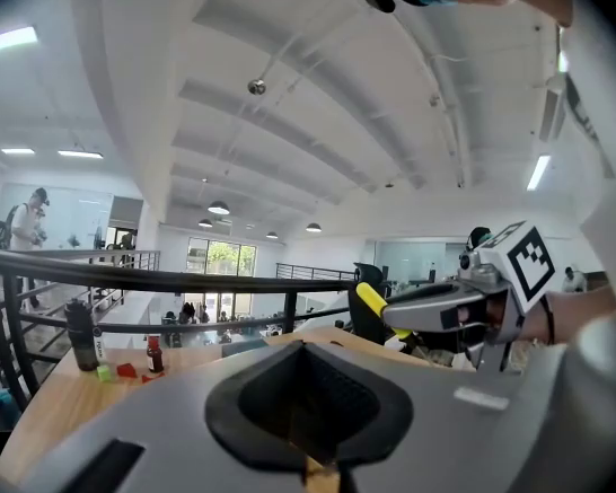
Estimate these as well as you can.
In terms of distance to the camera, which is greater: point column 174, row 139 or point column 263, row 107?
point column 174, row 139
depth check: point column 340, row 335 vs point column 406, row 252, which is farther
point column 406, row 252
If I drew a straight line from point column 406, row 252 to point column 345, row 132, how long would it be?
approximately 4.52 meters
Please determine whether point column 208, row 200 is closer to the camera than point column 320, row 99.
no
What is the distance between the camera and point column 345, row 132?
approximately 3.09 meters
